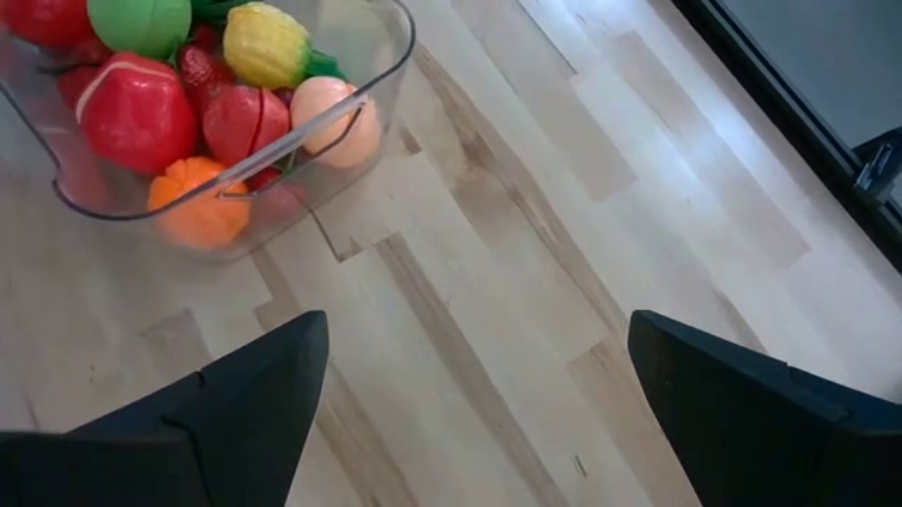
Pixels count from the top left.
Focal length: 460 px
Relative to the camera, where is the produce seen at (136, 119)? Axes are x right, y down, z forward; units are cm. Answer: (-16.4, -7.0, 23.9)
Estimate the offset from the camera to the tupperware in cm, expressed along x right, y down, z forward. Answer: (-6.6, -16.8, 34.5)
